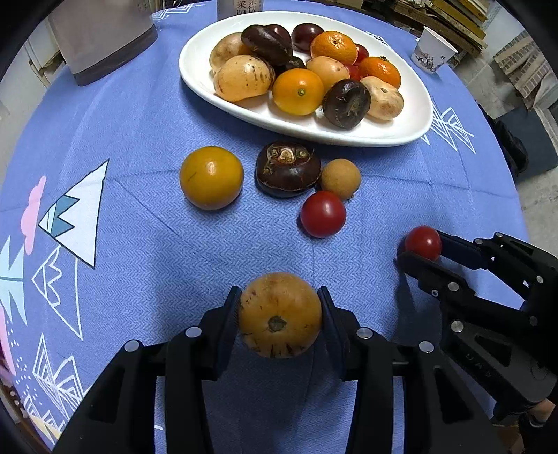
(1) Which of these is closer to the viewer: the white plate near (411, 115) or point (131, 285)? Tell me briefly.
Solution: It's point (131, 285).
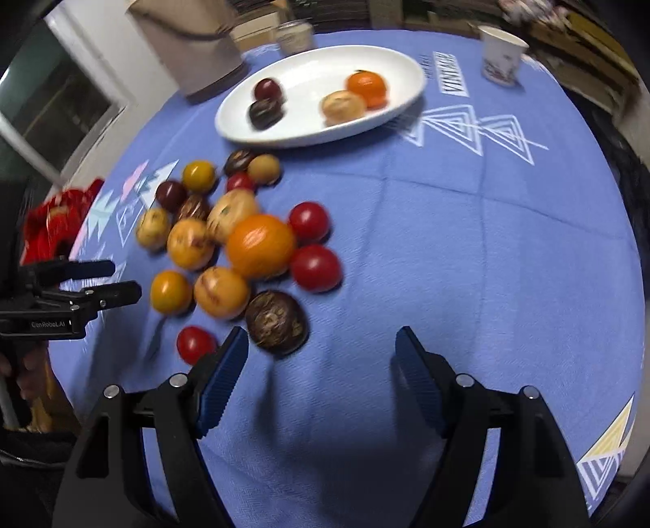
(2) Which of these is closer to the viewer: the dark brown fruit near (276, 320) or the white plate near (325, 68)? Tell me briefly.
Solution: It's the dark brown fruit.
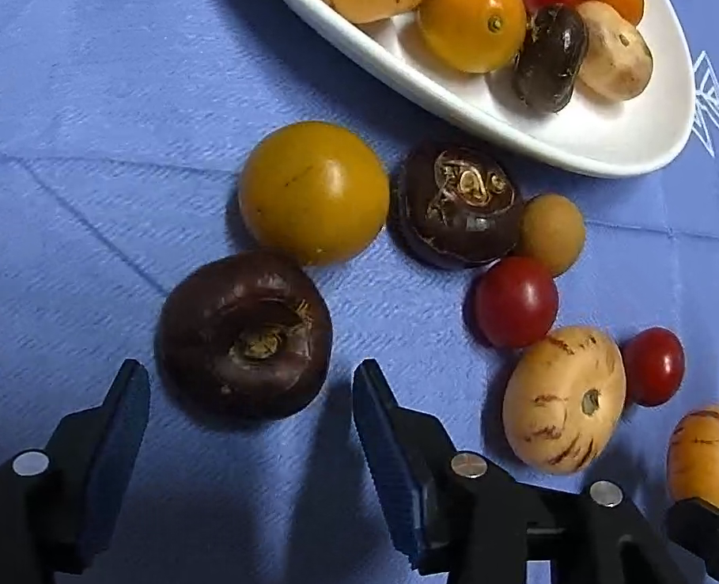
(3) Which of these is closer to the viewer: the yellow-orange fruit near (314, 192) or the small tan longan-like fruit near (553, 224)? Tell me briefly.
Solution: It's the yellow-orange fruit.
